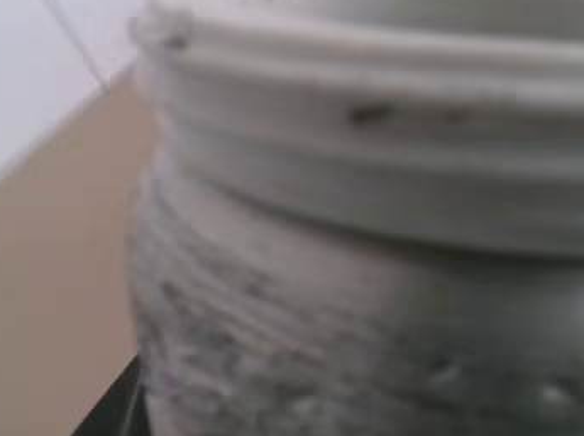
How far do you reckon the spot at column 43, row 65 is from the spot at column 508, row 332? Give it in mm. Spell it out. Five hundred twenty-seven millimetres.
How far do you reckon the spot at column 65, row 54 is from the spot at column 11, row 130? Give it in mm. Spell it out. Seventy-seven millimetres.
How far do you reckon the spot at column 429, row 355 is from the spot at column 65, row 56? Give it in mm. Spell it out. Five hundred thirty-seven millimetres.
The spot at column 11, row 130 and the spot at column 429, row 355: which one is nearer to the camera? The spot at column 429, row 355.
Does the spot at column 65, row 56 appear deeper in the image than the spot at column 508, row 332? Yes.
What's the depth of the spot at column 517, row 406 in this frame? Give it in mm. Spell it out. Sixty-four millimetres.
